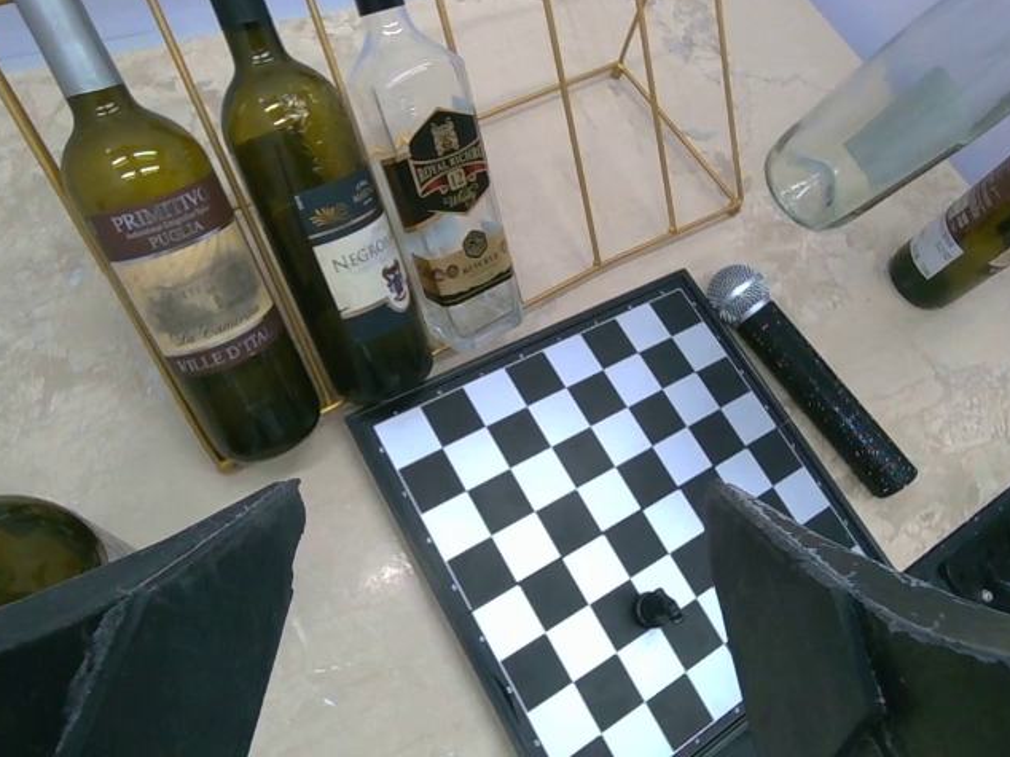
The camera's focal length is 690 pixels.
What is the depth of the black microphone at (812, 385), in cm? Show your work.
Real size ≈ 23.0 cm
Edges: (720, 270), (897, 492)
Apparent size = √((897 − 720)² + (492 − 270)²) = 284 px
Depth = focal length × real size / apparent size = 690 × 23.0 / 284 = 55.9 cm
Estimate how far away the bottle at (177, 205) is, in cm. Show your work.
Real size ≈ 6.9 cm
Edges: (101, 249), (219, 182)
Apparent size = √((219 − 101)² + (249 − 182)²) = 136 px
Depth = focal length × real size / apparent size = 690 × 6.9 / 136 = 35.0 cm
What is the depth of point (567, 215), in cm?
61.9
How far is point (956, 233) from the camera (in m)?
0.599
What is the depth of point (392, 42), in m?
0.412
